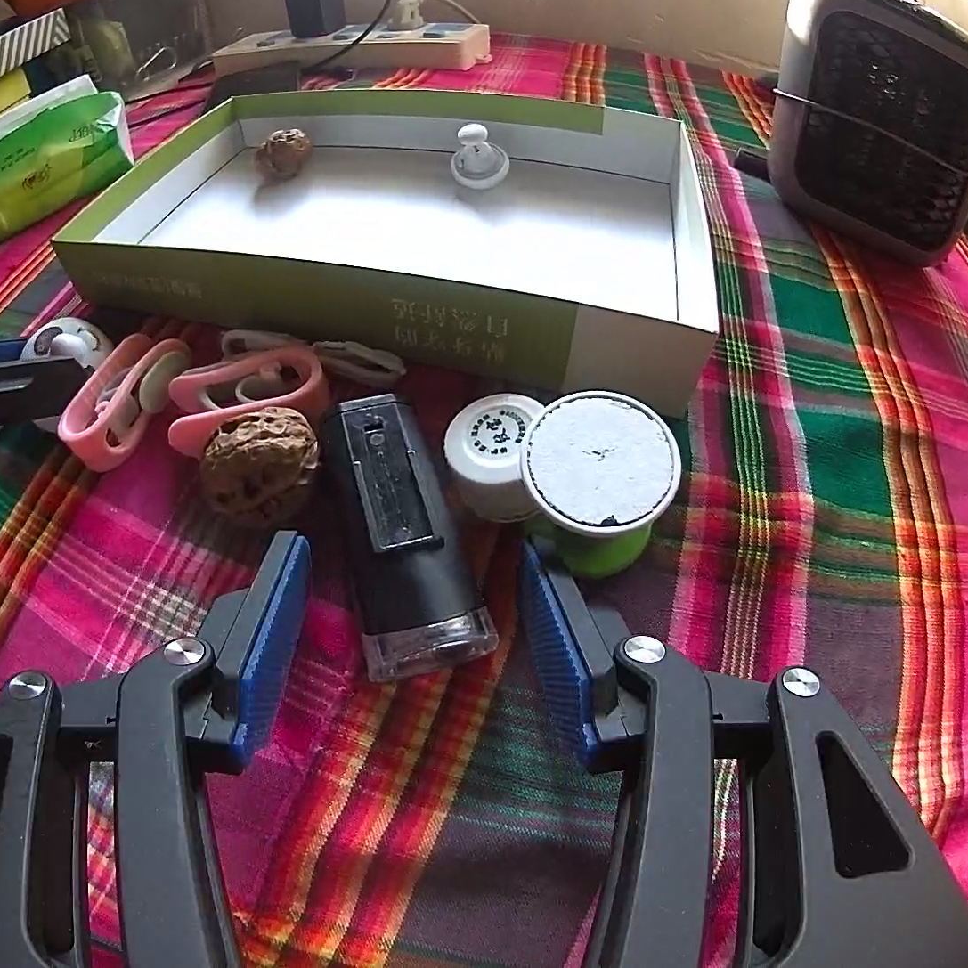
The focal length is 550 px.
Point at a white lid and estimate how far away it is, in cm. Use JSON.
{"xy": [601, 467], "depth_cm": 10.6}
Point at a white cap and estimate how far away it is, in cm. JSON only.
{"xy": [488, 431], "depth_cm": 12.7}
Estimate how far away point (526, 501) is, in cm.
12.1
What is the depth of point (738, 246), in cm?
19.9
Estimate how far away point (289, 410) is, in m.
0.135
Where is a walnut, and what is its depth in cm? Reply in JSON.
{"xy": [260, 459], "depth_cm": 12.3}
